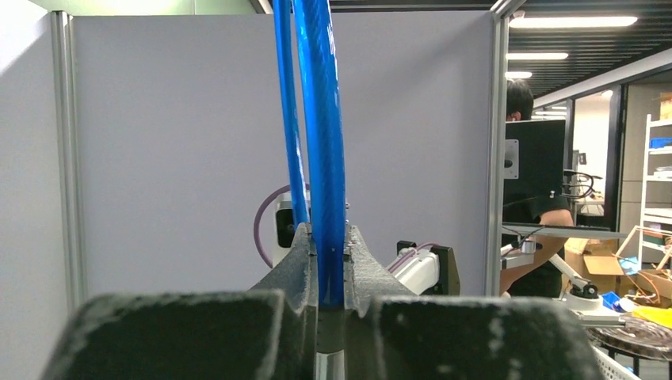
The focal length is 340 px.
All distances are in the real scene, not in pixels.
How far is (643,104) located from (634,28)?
3.280 ft

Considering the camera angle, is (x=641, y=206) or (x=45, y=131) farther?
(x=641, y=206)

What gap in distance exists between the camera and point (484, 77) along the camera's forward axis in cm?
78.3

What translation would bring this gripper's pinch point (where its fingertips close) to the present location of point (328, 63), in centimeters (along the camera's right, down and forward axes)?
(-0.1, -5.7, -4.6)

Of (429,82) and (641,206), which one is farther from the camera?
(641,206)

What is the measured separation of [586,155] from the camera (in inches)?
163.96

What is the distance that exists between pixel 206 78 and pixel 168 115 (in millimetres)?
127

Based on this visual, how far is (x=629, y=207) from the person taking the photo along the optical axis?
13.133 feet

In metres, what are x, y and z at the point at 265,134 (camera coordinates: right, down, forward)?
(-0.174, -0.133, 0.809)

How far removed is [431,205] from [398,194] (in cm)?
8.4

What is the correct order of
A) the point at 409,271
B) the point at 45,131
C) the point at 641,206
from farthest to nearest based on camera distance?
the point at 641,206, the point at 45,131, the point at 409,271

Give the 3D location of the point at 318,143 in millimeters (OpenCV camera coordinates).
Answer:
(-6, -15, 109)

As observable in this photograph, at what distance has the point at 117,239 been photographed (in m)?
0.847

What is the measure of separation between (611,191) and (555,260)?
148.97 inches

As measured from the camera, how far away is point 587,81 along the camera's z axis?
4330 millimetres

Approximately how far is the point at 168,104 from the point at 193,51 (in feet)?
0.455

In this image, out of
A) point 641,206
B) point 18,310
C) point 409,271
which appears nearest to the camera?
point 409,271

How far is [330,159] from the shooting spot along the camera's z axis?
0.110 metres

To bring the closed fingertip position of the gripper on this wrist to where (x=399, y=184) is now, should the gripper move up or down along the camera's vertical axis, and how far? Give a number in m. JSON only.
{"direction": "up", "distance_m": 0.034}

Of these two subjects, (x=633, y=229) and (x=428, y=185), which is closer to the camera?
(x=428, y=185)

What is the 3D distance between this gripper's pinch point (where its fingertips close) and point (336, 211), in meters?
0.036

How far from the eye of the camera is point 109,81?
0.807 m

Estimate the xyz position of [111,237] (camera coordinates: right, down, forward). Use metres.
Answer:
(-0.569, 0.117, 0.847)

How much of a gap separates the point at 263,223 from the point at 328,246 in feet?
2.439

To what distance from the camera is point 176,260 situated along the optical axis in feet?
2.780

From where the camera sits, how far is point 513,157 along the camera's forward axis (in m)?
0.911

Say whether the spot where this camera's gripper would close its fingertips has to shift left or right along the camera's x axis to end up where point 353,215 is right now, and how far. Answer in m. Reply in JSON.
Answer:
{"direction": "right", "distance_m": 0.038}
